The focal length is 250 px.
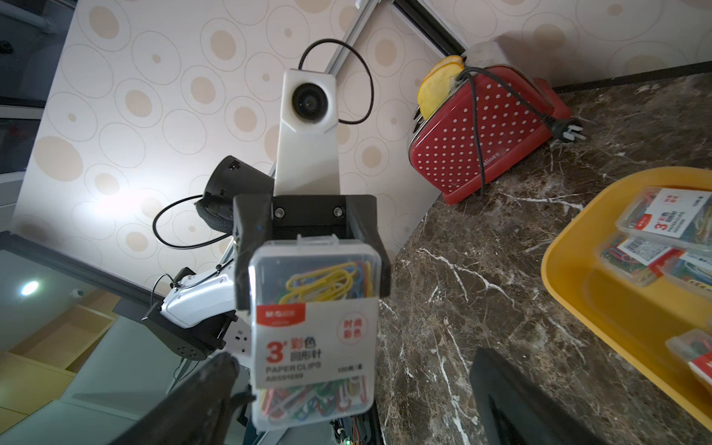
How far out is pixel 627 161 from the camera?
1.121 ft

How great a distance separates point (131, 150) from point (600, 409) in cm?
97.0

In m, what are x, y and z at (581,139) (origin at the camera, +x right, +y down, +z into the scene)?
(0.370, -0.125, 0.406)

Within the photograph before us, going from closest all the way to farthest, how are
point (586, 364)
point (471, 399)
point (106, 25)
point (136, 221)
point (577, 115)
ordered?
point (586, 364)
point (471, 399)
point (577, 115)
point (106, 25)
point (136, 221)

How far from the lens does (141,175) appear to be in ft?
2.151

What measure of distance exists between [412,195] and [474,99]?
36.6cm

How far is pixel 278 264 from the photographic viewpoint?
0.092 m

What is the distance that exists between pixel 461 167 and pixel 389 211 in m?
0.288

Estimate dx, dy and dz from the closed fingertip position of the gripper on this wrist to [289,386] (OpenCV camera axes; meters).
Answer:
(-0.027, 0.011, 0.004)

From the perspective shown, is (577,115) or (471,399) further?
(577,115)

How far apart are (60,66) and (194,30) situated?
30.8cm

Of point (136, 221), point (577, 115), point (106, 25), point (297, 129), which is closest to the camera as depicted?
point (297, 129)

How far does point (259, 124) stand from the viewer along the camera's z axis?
2.151 ft

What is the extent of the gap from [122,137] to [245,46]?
377 millimetres

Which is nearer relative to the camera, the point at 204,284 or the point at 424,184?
the point at 204,284

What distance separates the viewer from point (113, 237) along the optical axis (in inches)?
27.35

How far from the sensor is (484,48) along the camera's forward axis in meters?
0.492

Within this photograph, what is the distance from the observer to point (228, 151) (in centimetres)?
66.7

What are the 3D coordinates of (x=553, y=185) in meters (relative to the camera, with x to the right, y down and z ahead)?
(0.335, -0.056, 0.418)

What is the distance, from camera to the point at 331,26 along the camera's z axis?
61.1cm

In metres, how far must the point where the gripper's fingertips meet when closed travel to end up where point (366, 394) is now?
0.022

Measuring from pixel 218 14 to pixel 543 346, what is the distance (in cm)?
85.6

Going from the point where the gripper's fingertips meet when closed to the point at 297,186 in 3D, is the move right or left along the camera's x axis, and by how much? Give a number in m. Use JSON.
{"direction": "left", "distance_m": 0.040}

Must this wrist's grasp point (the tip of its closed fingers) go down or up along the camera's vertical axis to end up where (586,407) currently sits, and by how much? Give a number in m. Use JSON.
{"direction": "down", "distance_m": 0.134}

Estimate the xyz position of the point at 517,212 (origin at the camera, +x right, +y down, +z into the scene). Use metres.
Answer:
(0.298, -0.015, 0.455)

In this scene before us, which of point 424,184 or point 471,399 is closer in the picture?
point 471,399

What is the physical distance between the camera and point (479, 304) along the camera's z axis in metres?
0.432
